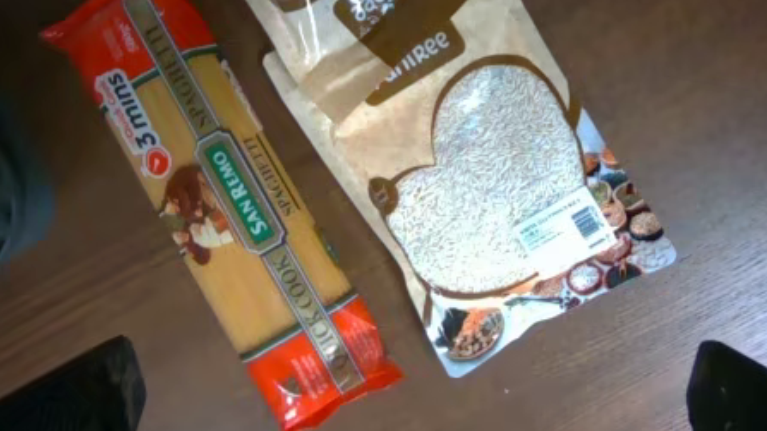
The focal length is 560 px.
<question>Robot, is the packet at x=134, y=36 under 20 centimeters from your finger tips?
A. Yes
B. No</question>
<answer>B</answer>
